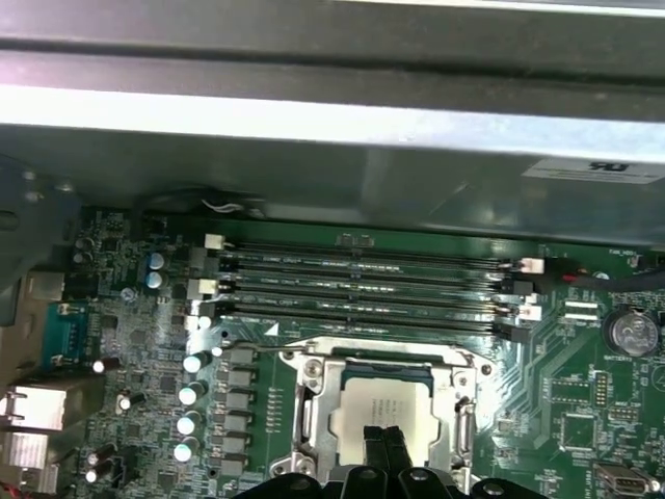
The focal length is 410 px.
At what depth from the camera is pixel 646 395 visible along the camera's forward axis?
7.56 inches

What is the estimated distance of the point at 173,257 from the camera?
0.665 feet

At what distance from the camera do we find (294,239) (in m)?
0.20

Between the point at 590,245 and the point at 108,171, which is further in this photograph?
the point at 590,245

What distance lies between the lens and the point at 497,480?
0.10 m

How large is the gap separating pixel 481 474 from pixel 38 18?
222 mm

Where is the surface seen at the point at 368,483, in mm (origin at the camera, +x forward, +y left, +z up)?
(94, -8, -53)

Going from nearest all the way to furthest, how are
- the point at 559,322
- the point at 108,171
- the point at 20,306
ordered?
the point at 108,171 < the point at 20,306 < the point at 559,322

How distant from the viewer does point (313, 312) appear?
0.20 meters

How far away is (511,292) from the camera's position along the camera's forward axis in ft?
0.59

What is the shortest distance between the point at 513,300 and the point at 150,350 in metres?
0.17

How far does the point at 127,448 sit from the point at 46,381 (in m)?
0.05

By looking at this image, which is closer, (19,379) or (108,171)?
(108,171)

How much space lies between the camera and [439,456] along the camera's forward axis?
7.29 inches

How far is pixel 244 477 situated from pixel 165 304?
0.09 meters

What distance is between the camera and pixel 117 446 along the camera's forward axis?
0.647ft

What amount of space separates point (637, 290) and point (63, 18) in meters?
0.23

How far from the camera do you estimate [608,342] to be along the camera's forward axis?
0.19 m

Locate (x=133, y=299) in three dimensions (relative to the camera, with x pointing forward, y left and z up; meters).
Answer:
(0.201, 0.098, -0.022)

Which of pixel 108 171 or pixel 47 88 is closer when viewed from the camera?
pixel 47 88

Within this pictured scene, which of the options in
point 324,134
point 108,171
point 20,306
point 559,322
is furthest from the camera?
point 559,322

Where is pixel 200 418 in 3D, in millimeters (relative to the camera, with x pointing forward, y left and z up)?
(196, 64, -78)

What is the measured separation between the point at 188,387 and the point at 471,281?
142 mm
